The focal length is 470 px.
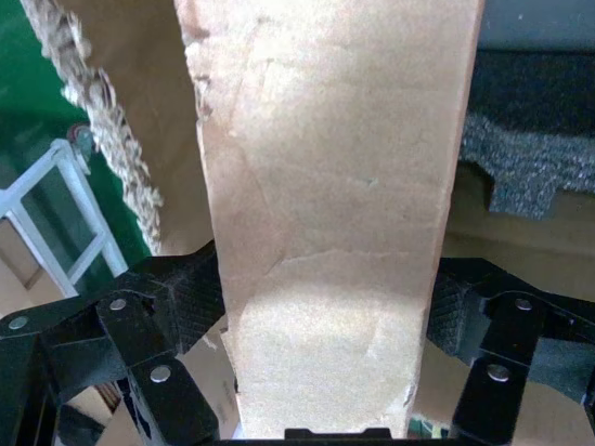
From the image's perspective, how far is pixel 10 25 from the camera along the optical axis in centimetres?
134.8

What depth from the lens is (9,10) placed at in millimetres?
1310

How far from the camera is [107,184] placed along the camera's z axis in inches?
69.56

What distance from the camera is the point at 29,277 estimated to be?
1307 mm

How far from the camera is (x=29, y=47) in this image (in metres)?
1.387

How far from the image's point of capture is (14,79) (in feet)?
4.956

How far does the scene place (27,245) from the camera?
1.313 m
